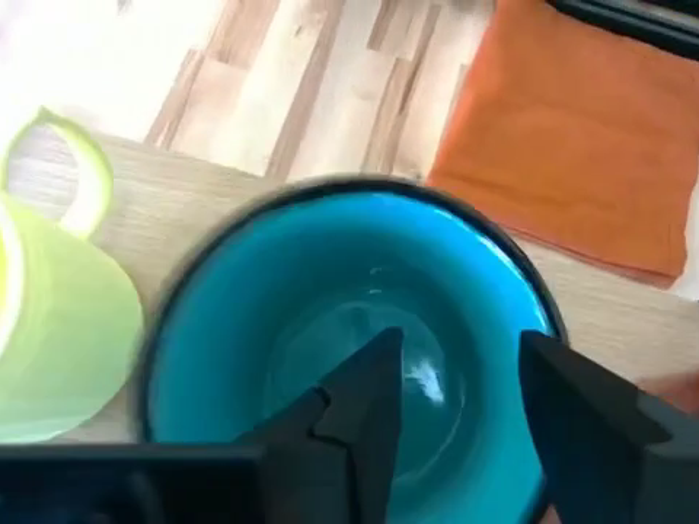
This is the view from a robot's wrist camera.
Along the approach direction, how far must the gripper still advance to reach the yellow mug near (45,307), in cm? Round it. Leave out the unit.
2
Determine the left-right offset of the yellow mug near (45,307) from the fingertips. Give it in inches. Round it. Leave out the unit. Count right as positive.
-5
